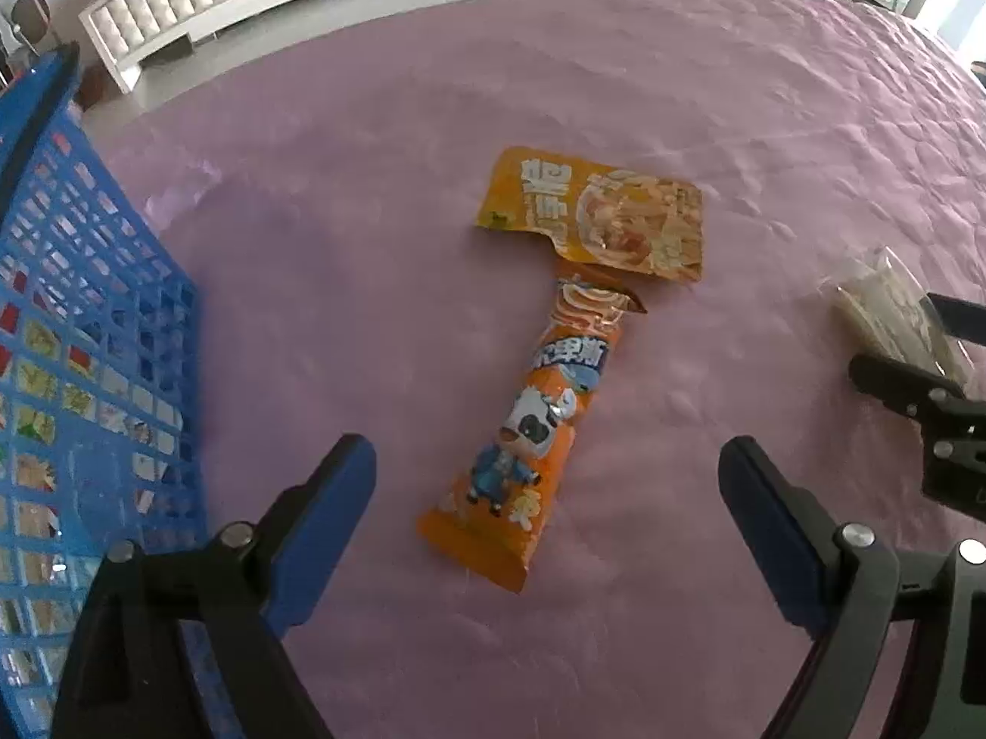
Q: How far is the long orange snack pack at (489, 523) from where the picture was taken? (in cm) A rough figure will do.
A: Maybe 12 centimeters.
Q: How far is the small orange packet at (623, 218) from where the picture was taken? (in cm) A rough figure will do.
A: Maybe 19 centimeters.
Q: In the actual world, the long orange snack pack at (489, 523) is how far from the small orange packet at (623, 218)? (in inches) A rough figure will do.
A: Looks like 5 inches.
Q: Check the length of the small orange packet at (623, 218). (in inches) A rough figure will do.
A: 4 inches or so.
